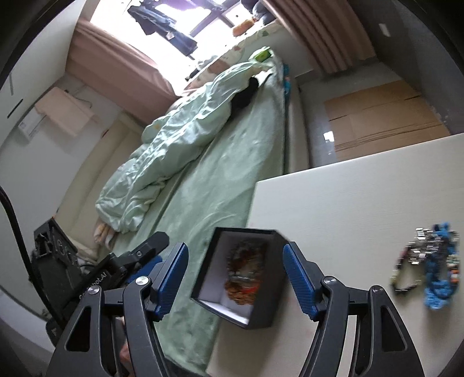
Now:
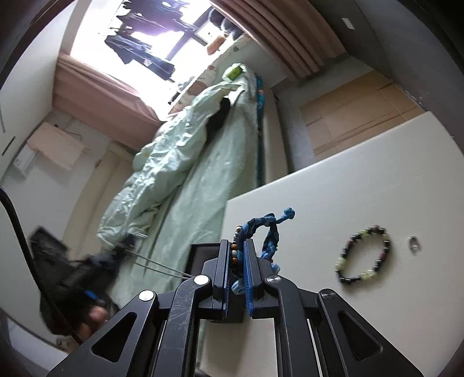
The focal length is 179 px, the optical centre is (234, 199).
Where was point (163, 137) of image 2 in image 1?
[178, 110]
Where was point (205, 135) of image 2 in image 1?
[229, 111]
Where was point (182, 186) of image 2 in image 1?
[197, 162]
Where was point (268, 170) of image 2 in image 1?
[293, 158]
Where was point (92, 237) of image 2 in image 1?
[89, 207]
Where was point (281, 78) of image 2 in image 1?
[307, 70]
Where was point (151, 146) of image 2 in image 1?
[164, 119]
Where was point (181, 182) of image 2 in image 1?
[195, 158]
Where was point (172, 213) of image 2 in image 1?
[182, 190]
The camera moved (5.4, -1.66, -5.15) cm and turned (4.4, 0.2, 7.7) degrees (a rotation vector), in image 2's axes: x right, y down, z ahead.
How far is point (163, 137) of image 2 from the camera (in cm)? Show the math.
Match in image 1: (178, 110)
Lens distortion: too large to triangulate
Depth ≈ 114.9 cm
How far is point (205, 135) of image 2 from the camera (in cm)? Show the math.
Match in image 1: (229, 111)
Lens distortion: too large to triangulate
Depth ≈ 66.7 cm
